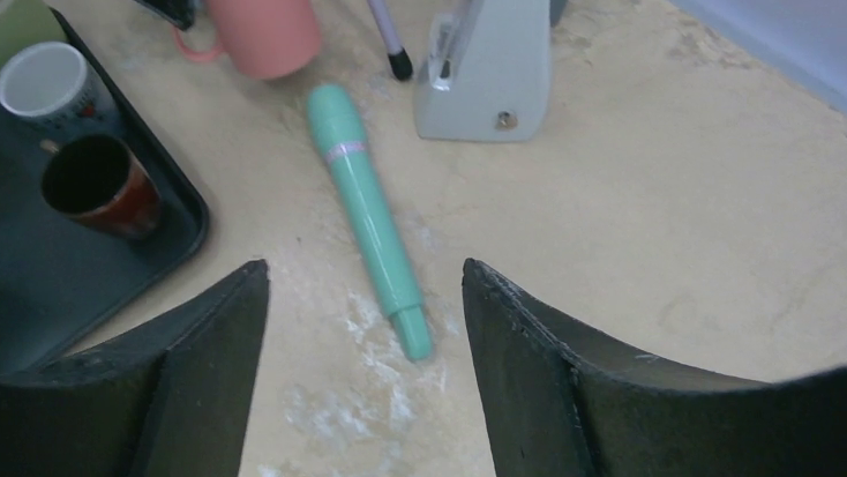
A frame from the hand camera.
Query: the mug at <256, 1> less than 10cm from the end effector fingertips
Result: no
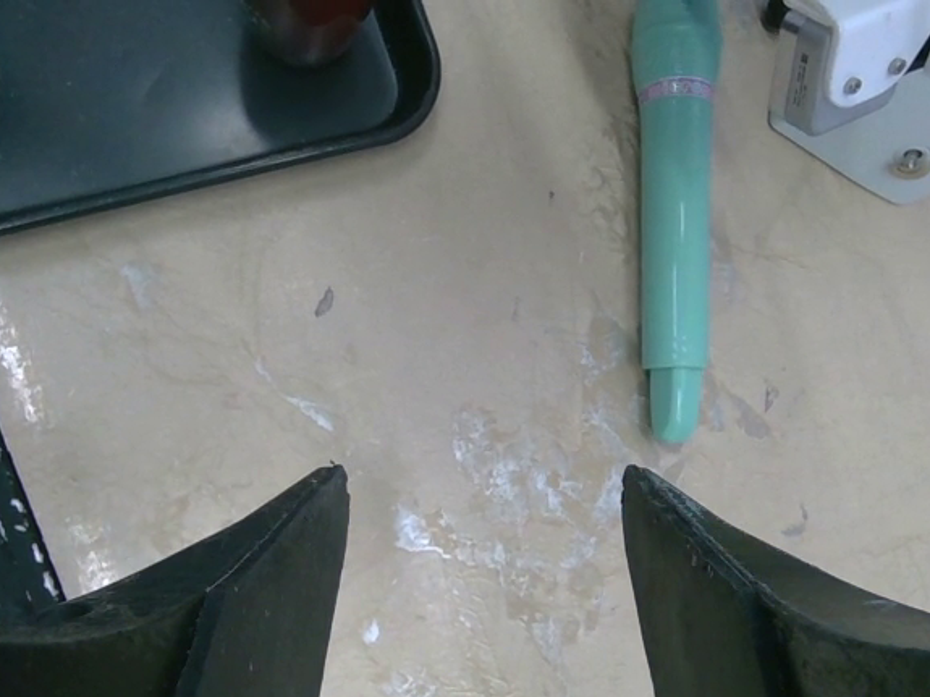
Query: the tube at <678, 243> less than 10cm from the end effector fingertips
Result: no
